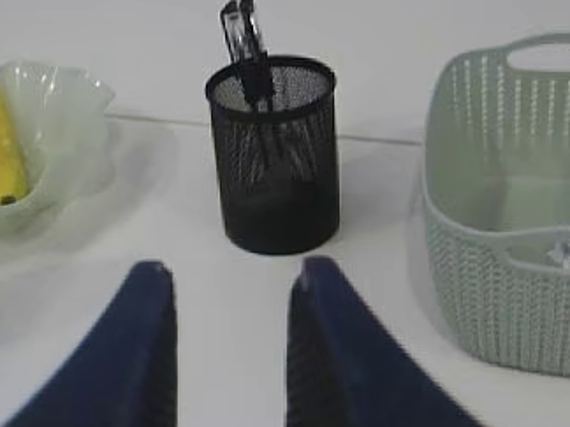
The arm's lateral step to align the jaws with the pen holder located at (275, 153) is 3.6 centimeters to the right.
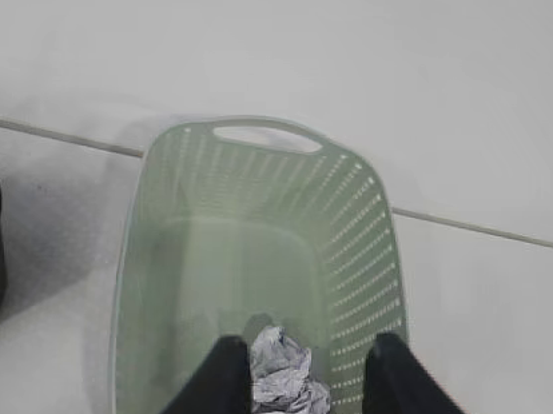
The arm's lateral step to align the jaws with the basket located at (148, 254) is 9.6 centimeters to the left.
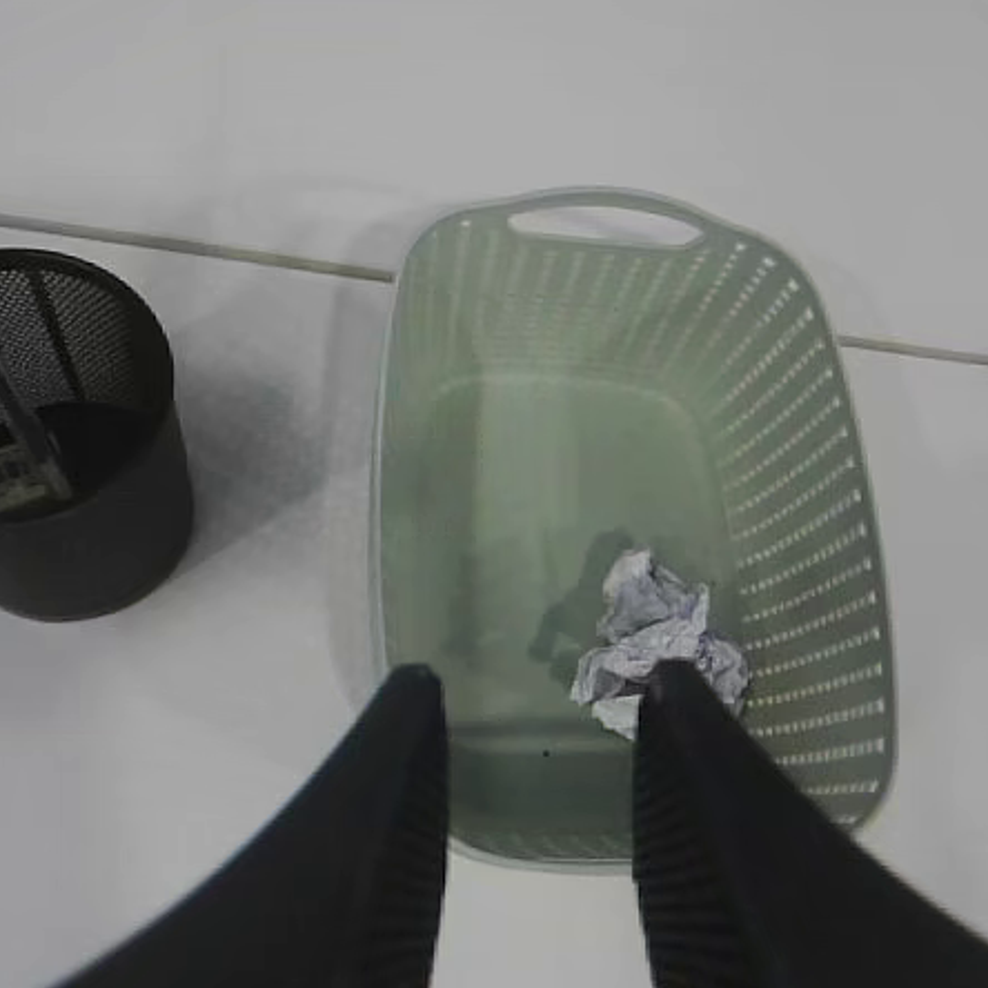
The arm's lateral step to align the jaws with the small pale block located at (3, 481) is 17.4 centimeters to the left.
